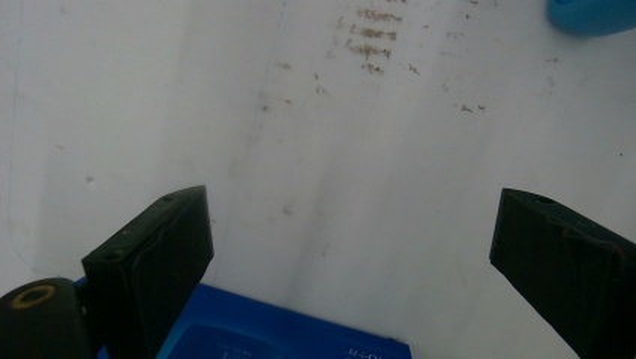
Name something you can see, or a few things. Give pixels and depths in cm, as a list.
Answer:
- blue box (284, 337): 23.0 cm

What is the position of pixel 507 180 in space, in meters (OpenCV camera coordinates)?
(0.131, 0.000, 0.225)

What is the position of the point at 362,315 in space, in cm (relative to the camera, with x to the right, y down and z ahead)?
(3.4, 10.7, 25.4)

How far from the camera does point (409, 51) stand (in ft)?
0.699

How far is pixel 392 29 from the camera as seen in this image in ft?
0.693

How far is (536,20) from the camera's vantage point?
8.01 inches

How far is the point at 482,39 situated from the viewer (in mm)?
208

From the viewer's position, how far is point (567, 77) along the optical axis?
0.209 meters

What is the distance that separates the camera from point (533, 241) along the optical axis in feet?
0.246

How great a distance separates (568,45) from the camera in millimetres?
205

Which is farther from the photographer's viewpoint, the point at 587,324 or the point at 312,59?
the point at 312,59

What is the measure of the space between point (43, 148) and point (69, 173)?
2.8 cm

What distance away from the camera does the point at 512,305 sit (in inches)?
9.59

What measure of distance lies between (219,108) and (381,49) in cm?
11.8

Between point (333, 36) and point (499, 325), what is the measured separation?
246mm

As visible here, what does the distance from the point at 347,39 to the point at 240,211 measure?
143mm
